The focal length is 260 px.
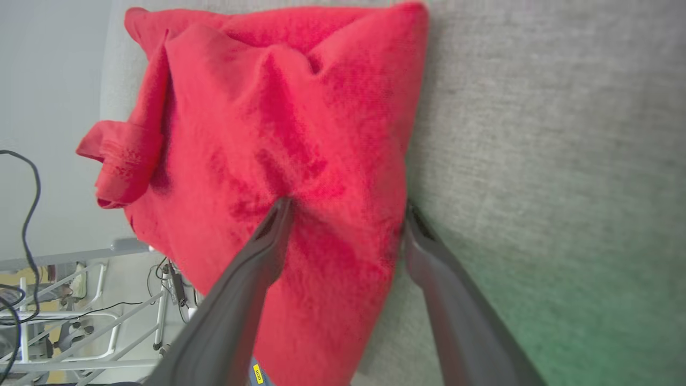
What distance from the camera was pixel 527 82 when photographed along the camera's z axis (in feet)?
0.227

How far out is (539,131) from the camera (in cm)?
6.9

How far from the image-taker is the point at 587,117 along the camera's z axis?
62 mm

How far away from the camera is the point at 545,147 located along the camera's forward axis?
2.69 inches

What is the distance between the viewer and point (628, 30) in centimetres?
5.4

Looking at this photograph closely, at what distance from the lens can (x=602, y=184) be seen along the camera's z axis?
0.061 metres

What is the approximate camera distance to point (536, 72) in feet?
0.222

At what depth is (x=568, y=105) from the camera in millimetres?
64

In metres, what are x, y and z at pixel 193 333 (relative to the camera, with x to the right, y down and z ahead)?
(-0.033, 0.032, 0.058)

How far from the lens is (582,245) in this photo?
65 millimetres
